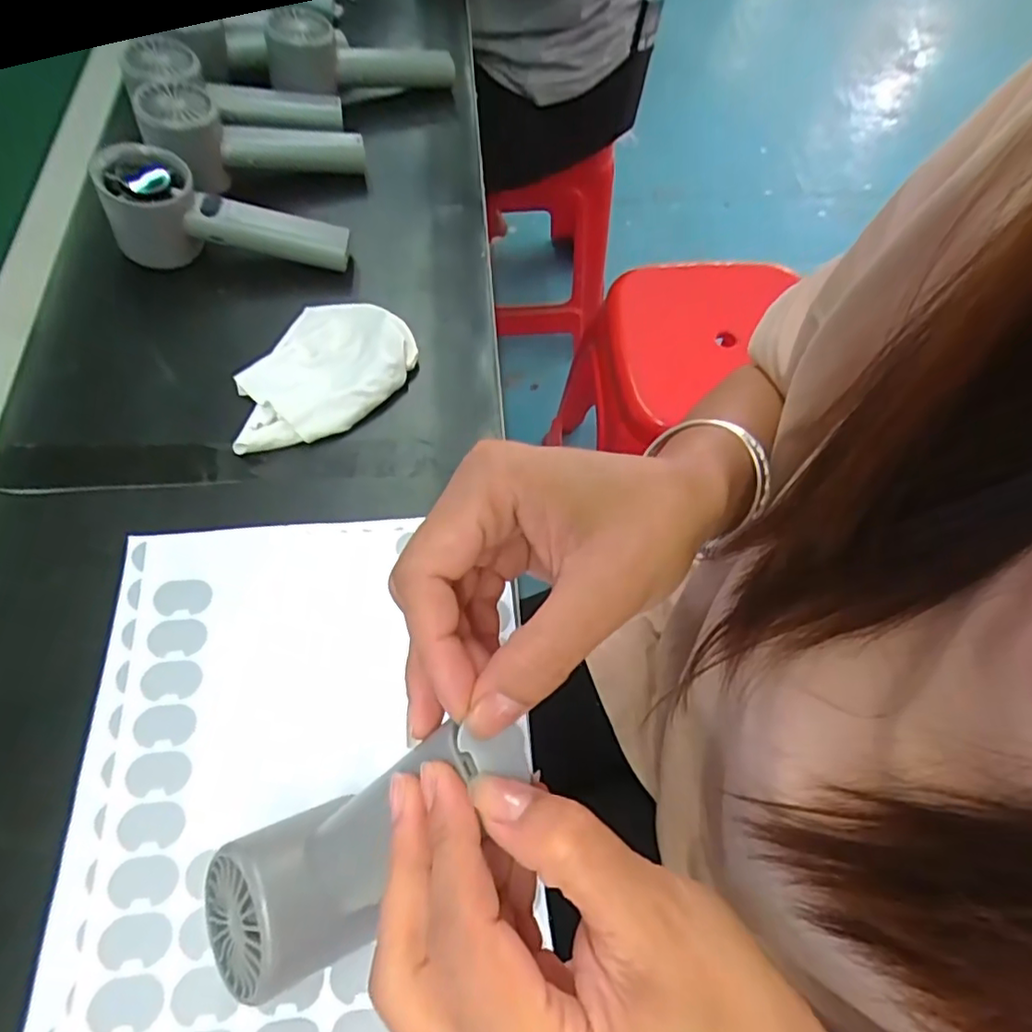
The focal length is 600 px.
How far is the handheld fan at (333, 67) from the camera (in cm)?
55.2
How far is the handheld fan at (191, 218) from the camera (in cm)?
43.3
